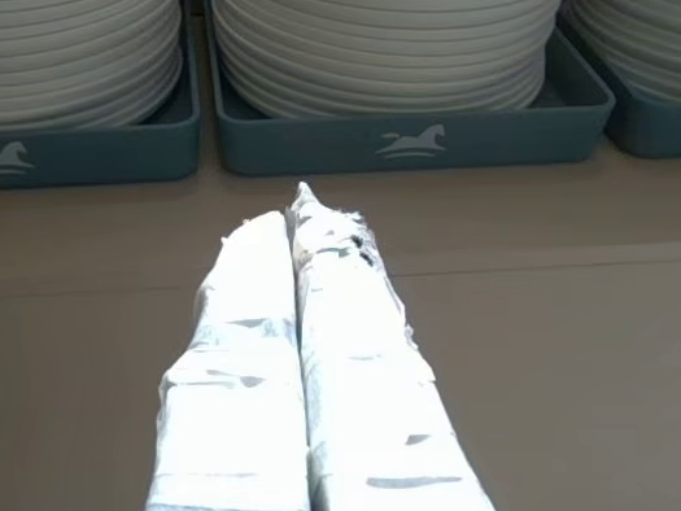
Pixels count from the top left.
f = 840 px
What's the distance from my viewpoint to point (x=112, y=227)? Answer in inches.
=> approximately 19.2 in
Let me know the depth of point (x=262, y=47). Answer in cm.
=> approximately 53.1 cm
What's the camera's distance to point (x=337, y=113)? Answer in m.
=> approximately 0.533 m
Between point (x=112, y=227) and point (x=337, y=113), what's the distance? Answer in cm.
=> approximately 15.9 cm
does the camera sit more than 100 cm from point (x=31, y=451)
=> no
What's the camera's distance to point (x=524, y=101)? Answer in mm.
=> approximately 574 mm
